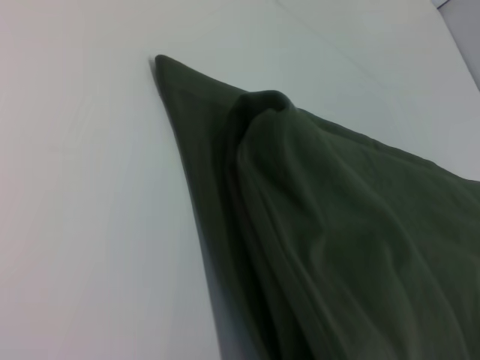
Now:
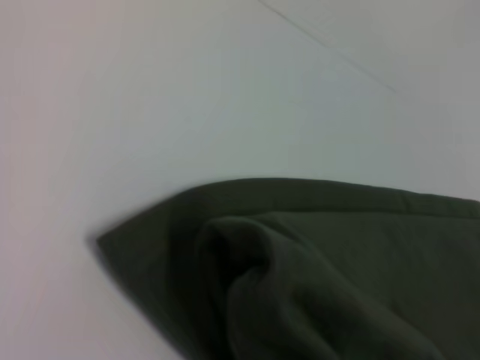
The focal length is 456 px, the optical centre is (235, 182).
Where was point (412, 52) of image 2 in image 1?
[381, 47]
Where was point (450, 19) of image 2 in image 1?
[410, 26]
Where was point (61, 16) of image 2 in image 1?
out of view
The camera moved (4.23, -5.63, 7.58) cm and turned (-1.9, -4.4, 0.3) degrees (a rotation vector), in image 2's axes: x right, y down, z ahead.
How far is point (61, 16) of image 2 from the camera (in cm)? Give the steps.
In image 1: out of view, so can't triangulate
Estimated depth ~ 21.4 cm
